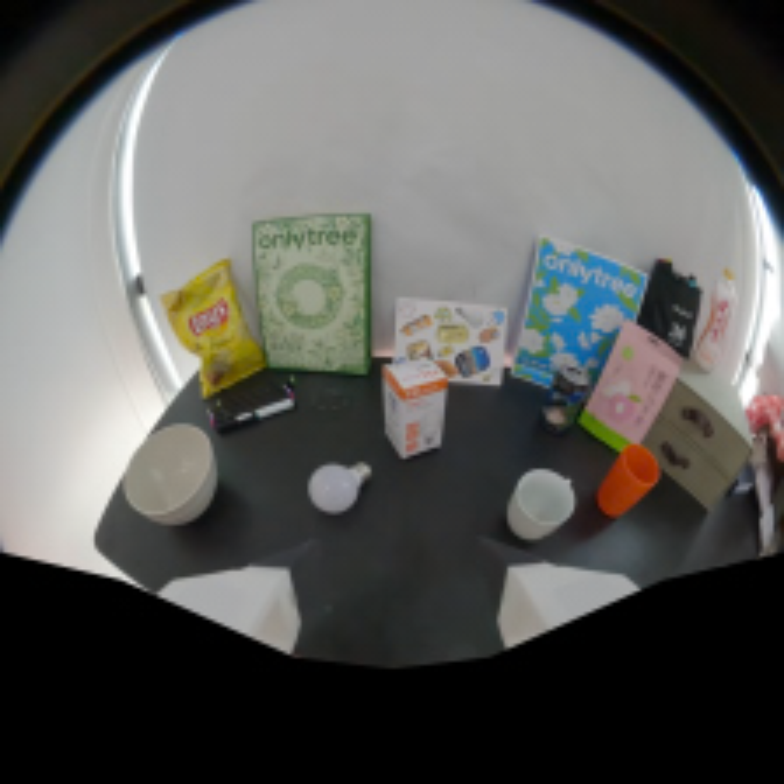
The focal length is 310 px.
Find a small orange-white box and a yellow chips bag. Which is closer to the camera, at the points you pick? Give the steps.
Small orange-white box: pixel (414, 407), depth ≈ 36.9 cm
Yellow chips bag: pixel (215, 327), depth ≈ 47.9 cm
Comparison: 36.9 < 47.9
Closer: small orange-white box
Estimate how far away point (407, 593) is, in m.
0.274
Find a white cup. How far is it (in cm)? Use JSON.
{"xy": [540, 505], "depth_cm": 33.4}
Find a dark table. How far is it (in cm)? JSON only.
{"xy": [421, 544], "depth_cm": 32.2}
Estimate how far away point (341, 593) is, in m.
0.271
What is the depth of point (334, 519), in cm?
34.5
